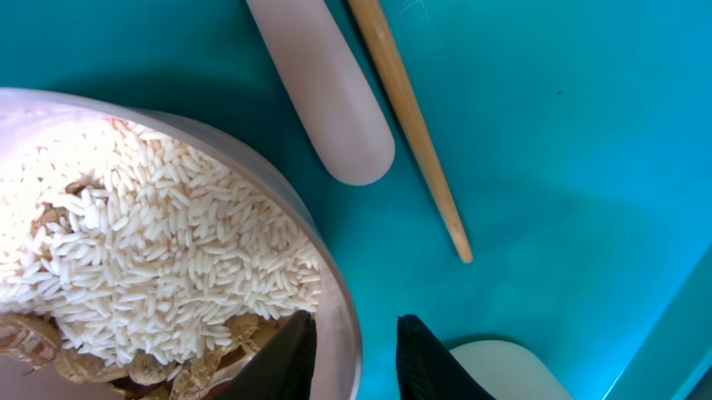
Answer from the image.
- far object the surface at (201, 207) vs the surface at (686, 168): surface at (686, 168)
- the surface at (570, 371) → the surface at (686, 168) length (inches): 3.8
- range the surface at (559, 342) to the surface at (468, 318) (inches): 1.7
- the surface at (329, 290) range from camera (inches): 4.4
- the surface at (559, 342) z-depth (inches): 5.9
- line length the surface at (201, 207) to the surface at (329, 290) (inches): 1.7
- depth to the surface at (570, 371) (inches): 6.2
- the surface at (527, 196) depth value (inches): 4.8
